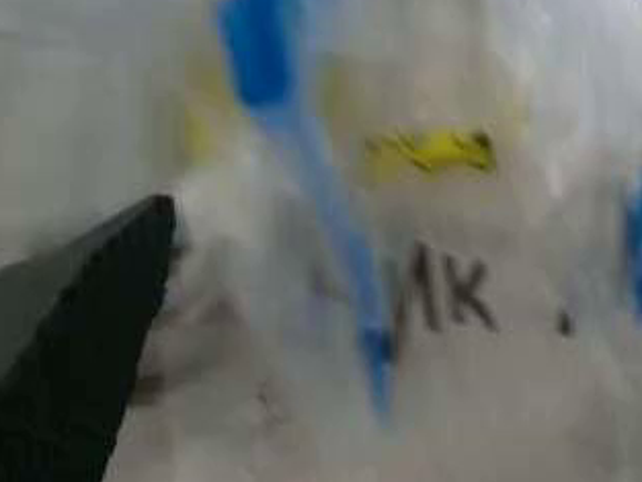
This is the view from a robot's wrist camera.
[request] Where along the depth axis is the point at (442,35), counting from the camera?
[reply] 0.342 meters
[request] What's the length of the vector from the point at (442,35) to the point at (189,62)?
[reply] 0.132 meters
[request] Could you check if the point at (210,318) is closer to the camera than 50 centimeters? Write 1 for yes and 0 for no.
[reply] 1
